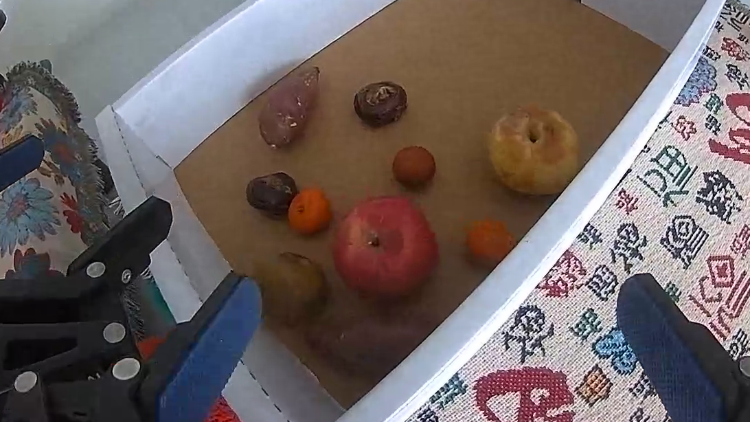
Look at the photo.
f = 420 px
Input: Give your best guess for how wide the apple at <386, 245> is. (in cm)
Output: Around 6.4 cm.
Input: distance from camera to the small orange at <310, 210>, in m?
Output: Around 0.292 m.
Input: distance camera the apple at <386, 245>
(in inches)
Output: Around 9.6 in.
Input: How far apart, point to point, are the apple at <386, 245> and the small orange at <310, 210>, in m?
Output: Around 0.079 m.
